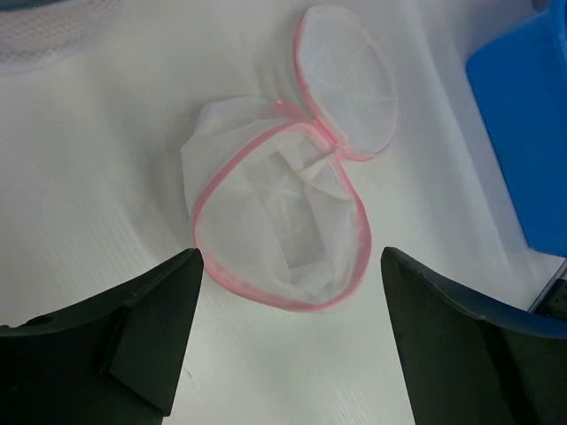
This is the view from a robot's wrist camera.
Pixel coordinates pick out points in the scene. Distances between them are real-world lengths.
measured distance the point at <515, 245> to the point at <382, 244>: 11 inches.
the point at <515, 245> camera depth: 21 inches.
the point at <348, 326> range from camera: 14 inches.
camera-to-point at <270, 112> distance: 12 inches.
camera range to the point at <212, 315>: 12 inches.
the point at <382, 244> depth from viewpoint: 15 inches.
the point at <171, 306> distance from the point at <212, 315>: 7 inches.
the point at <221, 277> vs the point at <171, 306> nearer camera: The point at <171, 306>.
